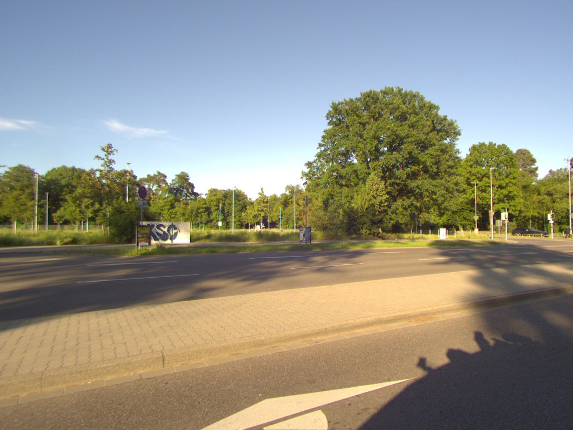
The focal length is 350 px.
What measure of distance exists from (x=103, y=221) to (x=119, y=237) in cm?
173

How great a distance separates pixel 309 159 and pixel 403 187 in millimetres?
14477

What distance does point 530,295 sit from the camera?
6970 mm

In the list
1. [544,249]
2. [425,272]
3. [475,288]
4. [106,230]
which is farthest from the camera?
[106,230]

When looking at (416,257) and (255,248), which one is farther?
(255,248)

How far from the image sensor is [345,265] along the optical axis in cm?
1133

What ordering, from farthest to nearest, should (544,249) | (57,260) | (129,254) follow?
(544,249)
(129,254)
(57,260)

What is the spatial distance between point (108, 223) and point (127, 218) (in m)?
1.41

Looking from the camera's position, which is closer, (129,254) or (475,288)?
(475,288)

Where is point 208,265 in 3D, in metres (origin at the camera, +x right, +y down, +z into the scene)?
(-2.47, 1.53, 11.20)

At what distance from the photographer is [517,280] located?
7.96 metres

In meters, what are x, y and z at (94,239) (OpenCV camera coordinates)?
(-11.92, 1.45, 22.01)

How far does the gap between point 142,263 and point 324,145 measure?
44059 millimetres

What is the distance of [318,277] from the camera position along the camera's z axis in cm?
903

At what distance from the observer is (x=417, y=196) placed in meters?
56.3

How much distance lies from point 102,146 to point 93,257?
12373 mm

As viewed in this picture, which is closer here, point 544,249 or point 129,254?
point 129,254

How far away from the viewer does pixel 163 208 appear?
4363cm

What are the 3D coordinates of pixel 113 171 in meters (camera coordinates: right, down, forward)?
(-11.01, -2.67, 22.61)

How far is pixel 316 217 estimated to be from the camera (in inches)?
1306

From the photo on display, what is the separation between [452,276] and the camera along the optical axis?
8.28 metres

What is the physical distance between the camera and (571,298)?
6791mm

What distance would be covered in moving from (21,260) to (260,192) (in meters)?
39.6
